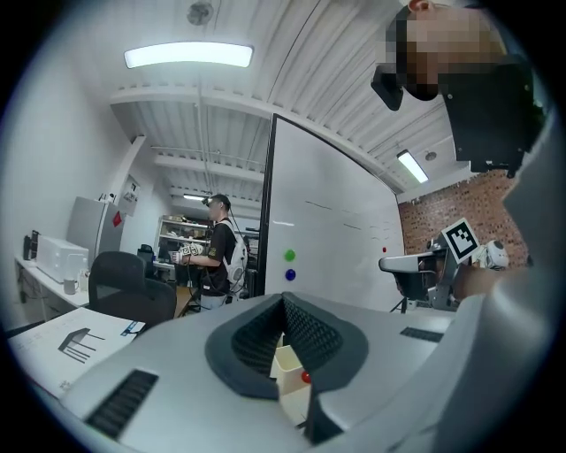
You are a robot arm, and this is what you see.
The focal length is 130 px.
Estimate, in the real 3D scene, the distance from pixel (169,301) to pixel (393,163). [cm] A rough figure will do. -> About 374 centimetres.
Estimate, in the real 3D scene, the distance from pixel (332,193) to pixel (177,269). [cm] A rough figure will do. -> About 239 centimetres.
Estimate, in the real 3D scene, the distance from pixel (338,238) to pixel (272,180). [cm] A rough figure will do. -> About 31 centimetres.
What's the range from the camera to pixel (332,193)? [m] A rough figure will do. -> About 0.51 metres.
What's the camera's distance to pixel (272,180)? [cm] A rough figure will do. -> About 38 centimetres.
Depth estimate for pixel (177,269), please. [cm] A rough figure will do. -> About 173 centimetres.
